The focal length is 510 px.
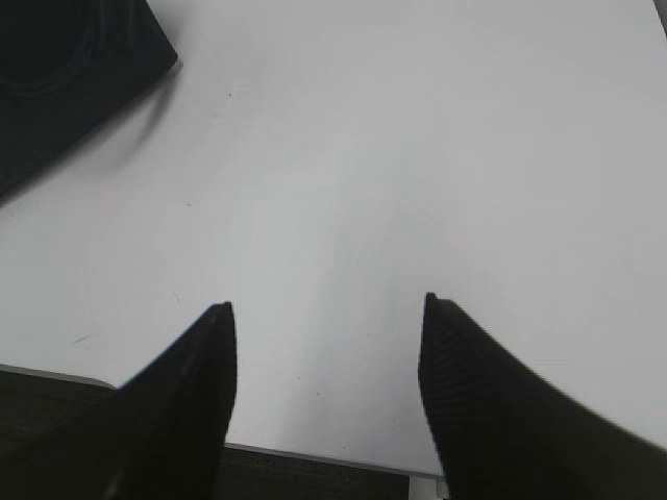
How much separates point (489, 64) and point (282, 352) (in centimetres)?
35.3

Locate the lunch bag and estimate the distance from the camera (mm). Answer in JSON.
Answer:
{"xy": [73, 74], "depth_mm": 373}

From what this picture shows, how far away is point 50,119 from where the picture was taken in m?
0.382

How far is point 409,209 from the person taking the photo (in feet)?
1.321

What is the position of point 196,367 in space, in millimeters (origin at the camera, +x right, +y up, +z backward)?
(-24, -23, -88)

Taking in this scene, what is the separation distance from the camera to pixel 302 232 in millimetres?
390

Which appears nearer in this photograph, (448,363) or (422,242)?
(448,363)

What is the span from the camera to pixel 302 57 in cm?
51.2

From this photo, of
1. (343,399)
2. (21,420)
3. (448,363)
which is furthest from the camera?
(21,420)

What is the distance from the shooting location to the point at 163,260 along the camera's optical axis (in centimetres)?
37.5

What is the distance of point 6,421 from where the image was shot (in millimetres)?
1057

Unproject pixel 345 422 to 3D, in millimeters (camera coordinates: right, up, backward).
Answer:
(6, -116, -312)

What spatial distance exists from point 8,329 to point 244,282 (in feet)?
0.512

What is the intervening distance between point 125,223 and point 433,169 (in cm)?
24.9

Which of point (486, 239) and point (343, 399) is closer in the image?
point (343, 399)

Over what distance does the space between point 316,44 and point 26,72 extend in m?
0.276

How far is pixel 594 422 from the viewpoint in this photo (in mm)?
73

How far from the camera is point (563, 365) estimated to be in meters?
0.332
